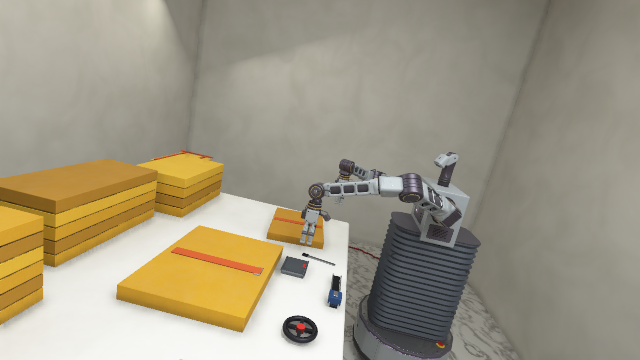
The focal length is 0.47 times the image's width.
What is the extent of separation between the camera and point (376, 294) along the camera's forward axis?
1877 millimetres

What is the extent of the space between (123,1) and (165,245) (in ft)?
6.506

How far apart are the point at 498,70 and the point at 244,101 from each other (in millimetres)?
2649

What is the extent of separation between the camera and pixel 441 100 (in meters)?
3.227

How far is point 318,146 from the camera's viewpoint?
3468 mm

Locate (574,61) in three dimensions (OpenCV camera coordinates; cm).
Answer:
(196.2, -91.4, 240.3)

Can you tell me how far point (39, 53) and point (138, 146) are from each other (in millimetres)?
1110

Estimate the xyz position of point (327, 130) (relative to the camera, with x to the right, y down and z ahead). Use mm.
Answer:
(82, -543, 3419)

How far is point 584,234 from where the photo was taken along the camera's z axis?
1934mm

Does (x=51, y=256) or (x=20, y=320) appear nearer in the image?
(x=20, y=320)

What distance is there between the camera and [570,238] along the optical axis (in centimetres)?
203.7

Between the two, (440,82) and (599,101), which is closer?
(599,101)

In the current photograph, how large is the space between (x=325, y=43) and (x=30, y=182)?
278.2cm

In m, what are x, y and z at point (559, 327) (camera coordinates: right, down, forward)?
(1.506, 0.927, 1.960)

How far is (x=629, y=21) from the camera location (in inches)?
77.54

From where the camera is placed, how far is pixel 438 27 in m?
3.087

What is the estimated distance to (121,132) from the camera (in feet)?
8.382

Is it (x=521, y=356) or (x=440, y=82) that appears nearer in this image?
(x=521, y=356)

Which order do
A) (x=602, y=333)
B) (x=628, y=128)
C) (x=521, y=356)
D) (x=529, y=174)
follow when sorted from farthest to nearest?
(x=529, y=174)
(x=521, y=356)
(x=628, y=128)
(x=602, y=333)

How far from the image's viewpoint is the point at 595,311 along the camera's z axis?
5.706ft

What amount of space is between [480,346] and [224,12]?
382.6 cm

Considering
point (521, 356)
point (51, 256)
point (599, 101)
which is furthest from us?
point (521, 356)

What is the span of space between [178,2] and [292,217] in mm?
2419
